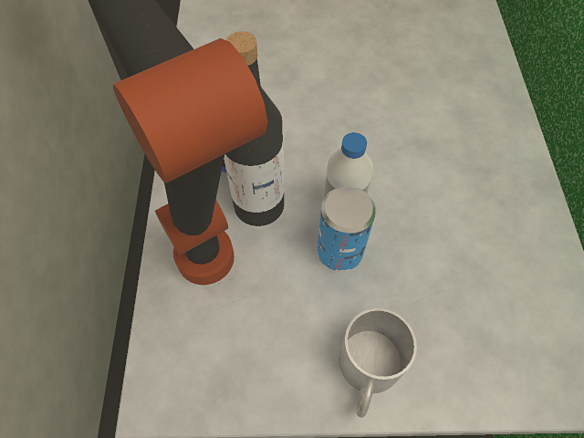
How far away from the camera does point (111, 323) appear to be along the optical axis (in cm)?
135.9

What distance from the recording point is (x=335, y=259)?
642mm

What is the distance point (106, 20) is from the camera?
354mm

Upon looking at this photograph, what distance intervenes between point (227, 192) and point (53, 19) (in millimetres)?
641

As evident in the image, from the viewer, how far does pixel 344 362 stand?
56.9 cm

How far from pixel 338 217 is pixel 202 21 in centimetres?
56.8

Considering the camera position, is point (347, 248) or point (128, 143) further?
point (128, 143)

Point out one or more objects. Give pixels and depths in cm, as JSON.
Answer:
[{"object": "mug", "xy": [376, 353], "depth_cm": 61.5}, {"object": "can", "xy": [344, 227], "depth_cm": 57.1}]

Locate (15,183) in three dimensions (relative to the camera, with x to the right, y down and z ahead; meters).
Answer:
(-0.506, -0.064, 0.885)

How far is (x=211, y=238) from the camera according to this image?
60.3cm

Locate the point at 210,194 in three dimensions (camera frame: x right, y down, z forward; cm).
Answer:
(-6.8, -2.0, 40.2)

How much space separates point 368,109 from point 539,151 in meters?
0.284

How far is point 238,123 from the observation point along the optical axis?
268 mm

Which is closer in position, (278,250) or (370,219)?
(370,219)

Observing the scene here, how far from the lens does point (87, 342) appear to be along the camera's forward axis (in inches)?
46.89

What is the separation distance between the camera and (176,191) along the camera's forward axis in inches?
14.84

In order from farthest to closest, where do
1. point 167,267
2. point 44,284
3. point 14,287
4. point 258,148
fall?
1. point 44,284
2. point 14,287
3. point 167,267
4. point 258,148

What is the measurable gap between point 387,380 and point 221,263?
25.7cm
